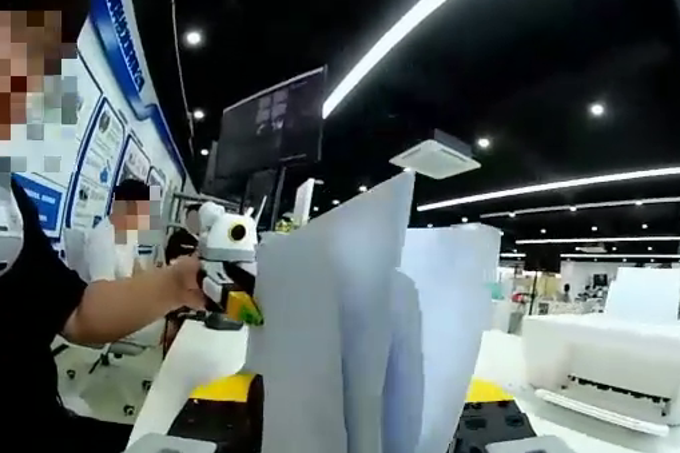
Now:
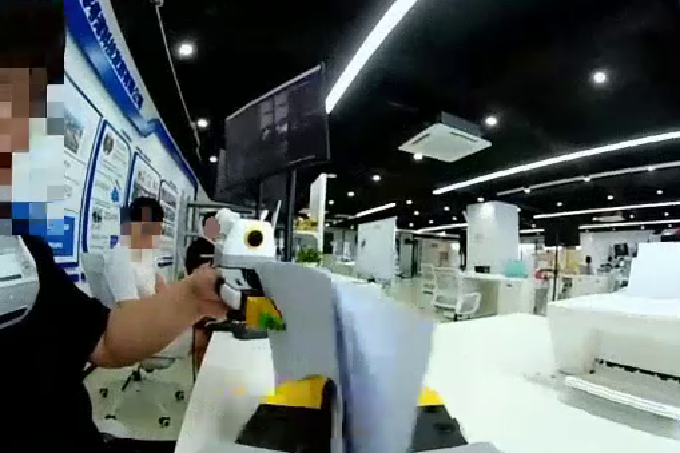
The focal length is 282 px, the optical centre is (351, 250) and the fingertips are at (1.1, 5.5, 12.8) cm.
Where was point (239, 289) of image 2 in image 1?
[220, 283]
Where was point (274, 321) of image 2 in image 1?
[252, 317]
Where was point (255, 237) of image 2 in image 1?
[239, 231]
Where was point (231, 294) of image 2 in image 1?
[212, 287]
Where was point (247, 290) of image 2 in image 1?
[228, 284]
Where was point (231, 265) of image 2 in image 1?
[213, 258]
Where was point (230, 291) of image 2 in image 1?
[211, 284]
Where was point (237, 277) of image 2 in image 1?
[218, 270]
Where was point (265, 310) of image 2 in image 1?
[244, 305]
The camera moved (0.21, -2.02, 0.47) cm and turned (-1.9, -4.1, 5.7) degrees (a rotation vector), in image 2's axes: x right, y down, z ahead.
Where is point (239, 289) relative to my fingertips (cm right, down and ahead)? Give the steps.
In image 1: (220, 283)
Lens distortion: small
Corrected for the turn = (220, 283) rotated by (1.9, 4.1, -5.7) degrees = (248, 284)
Disparity in x = 248 - 239 = 9 px, too small to triangulate
Depth by eye: about 28.8 cm
Right of the camera: about -12.1 cm
Down from the camera: about 4.2 cm
Offset = (right, down, depth) - fingertips = (-12.1, 4.2, 28.8) - (1.1, 5.5, 12.8) = (-13.2, -1.3, 16.0) cm
Is that point where the fingertips would close? no
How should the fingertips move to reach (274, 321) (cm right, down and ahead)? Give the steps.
In image 1: (252, 317)
Lens distortion: small
Corrected for the turn = (252, 317) rotated by (1.9, 4.1, -5.7) degrees = (281, 314)
Disparity in x = 281 - 274 = 7 px, too small to triangulate
Depth by eye: about 24.8 cm
Right of the camera: about -7.1 cm
Down from the camera: about 6.6 cm
Offset = (right, down, depth) - fingertips = (-7.1, 6.6, 24.8) - (1.1, 5.5, 12.8) = (-8.2, 1.1, 12.0) cm
Is that point where the fingertips would close? no
